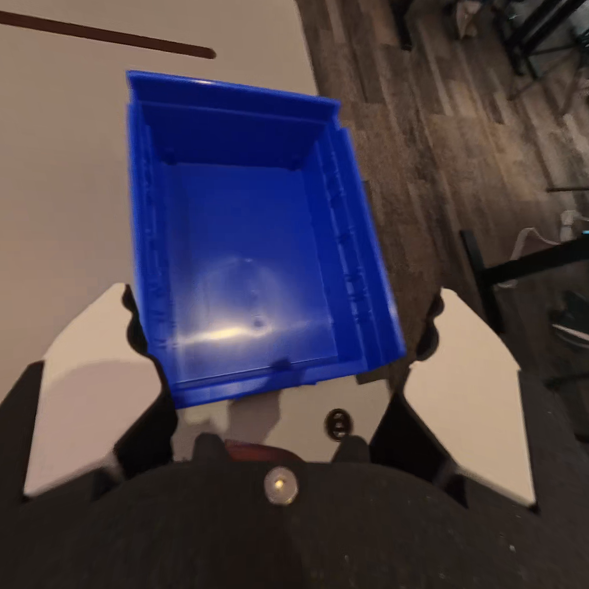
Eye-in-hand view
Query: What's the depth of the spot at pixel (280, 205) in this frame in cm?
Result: 36.8 cm.
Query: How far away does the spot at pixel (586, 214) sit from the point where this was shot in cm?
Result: 198.1 cm.
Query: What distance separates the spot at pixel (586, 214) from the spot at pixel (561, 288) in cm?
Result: 73.4 cm.
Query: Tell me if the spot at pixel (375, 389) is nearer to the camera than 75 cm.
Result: Yes.
